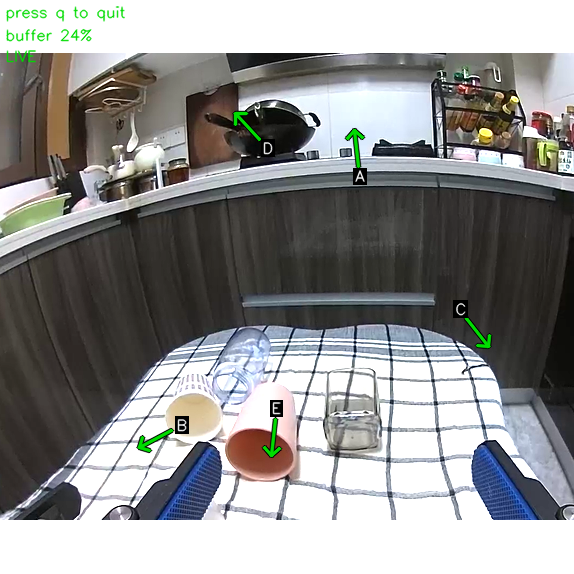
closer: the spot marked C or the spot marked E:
the spot marked E
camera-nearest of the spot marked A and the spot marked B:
the spot marked B
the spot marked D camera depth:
1.412 meters
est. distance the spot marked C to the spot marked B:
0.987 meters
